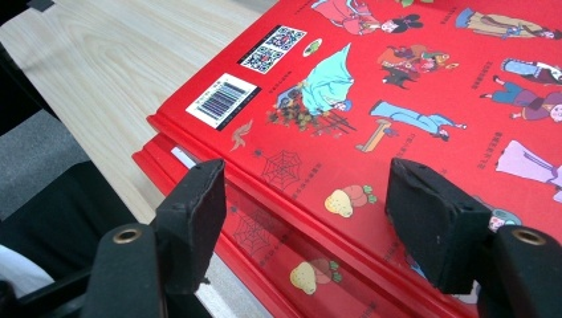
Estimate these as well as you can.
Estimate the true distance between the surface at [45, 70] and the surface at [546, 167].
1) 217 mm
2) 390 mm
2
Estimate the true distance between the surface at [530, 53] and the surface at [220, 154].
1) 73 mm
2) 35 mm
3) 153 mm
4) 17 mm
3
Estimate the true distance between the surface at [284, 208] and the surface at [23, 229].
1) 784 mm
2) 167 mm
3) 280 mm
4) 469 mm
3
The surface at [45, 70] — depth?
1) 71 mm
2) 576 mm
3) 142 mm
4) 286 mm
4
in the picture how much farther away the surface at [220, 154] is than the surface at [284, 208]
22 mm.
